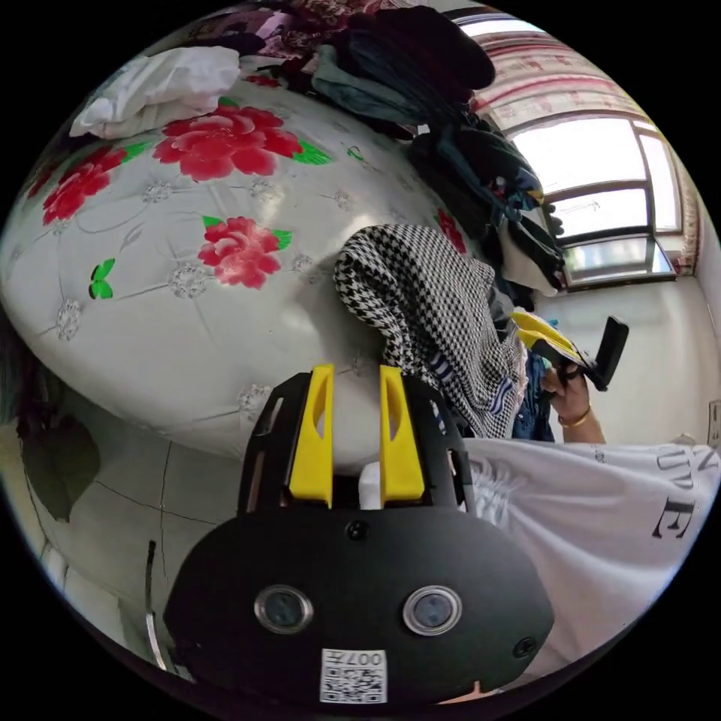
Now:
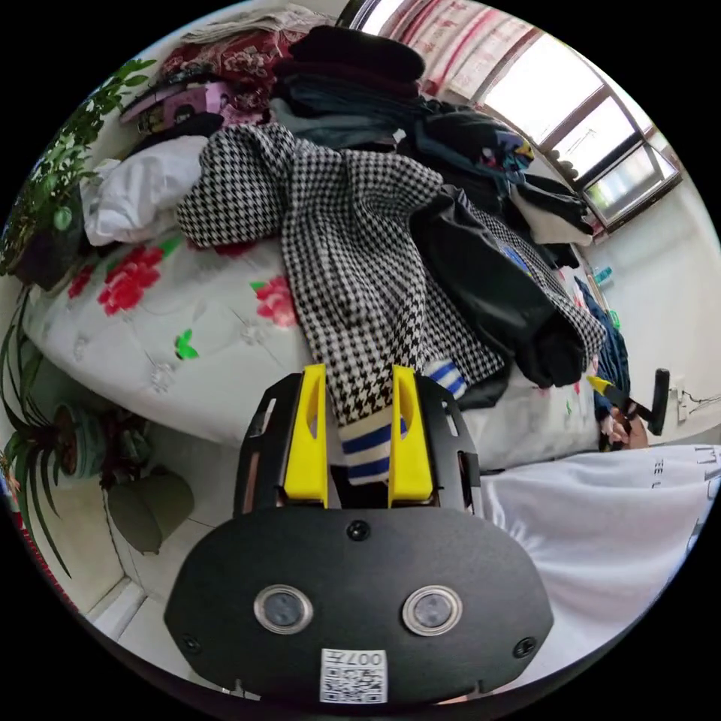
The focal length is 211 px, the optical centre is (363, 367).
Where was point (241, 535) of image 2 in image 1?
on the gripper
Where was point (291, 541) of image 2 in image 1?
on the gripper
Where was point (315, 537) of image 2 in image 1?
on the gripper
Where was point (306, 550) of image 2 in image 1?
on the gripper
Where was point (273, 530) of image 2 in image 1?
on the gripper
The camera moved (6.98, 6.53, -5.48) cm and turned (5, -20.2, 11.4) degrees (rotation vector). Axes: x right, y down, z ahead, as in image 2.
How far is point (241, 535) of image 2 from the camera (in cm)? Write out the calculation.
Same point in image 1: it moves with the camera, so can't triangulate
Depth ≈ 4.1 cm
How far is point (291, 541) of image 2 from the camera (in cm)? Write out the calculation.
Same point in image 1: it moves with the camera, so can't triangulate
Depth ≈ 4.2 cm
